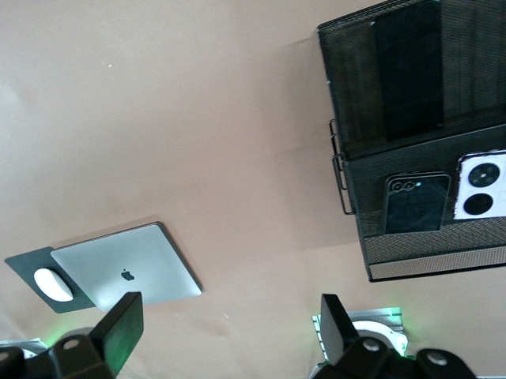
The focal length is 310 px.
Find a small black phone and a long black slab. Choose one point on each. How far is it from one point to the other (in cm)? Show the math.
Small black phone: pixel (416, 203), depth: about 37.2 cm
Long black slab: pixel (407, 69), depth: about 37.8 cm
Difference across the image: about 16.6 cm
Depth difference = 37.8 - 37.2 = 0.6 cm
Distance = sqrt(difference across the image^2 + depth difference^2) = sqrt(16.6^2 + 0.6^2) = 16.6 cm
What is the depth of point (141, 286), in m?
0.717
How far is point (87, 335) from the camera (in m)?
0.115
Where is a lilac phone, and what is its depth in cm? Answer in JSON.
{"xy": [481, 184], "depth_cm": 35.2}
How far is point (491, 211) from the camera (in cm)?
36.9
